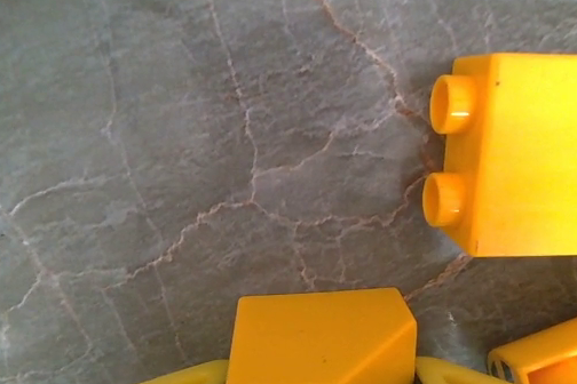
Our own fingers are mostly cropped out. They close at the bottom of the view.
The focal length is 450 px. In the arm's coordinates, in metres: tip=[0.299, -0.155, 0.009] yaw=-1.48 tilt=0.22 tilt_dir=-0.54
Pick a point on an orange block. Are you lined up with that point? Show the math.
Orange block: at (575, 156)
Spot straight below the gripper: (321, 378)
Gap right in the picture ≈ 0.038 m
Gap up in the picture ≈ 0.048 m
Picture right, in the arm's axes = (cos(yaw), sin(yaw)) = (cos(-1.48), sin(-1.48)) = (0.091, -0.996)
Picture up, in the arm's axes = (-sin(yaw), cos(yaw)) = (0.996, 0.091)
Move = gap right × picture right + gap up × picture up = 0.038 × (0.091, -0.996) + 0.048 × (0.996, 0.091) = (0.051, -0.033) m
Goal = tip + move = (0.299, -0.155) + (0.051, -0.033) = (0.350, -0.188) m
Distance to move = √(0.051² + (-0.033)²) = 0.061 m
Lined up (within 0.02 m)? 0.061 ≥ 0.02, so no
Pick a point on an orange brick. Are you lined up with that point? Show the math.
Orange brick: at (319, 383)
Spot straight below the gripper: (321, 378)
Gap right in the picture ≈ -0.003 m
Gap up in the picture ≈ 0.017 m
Picture right, in the arm's axes = (cos(yaw), sin(yaw)) = (cos(-1.48), sin(-1.48)) = (0.091, -0.996)
Picture up, in the arm's axes = (-sin(yaw), cos(yaw)) = (0.996, 0.091)
Move = gap right × picture right + gap up × picture up = -0.003 × (0.091, -0.996) + 0.017 × (0.996, 0.091) = (0.017, 0.005) m
Goal = tip + move = (0.299, -0.155) + (0.017, 0.005) = (0.316, -0.150) m
Distance to move = √(0.017² + 0.005²) = 0.018 m
Lined up (within 0.02 m)? 0.018 < 0.02, so yes
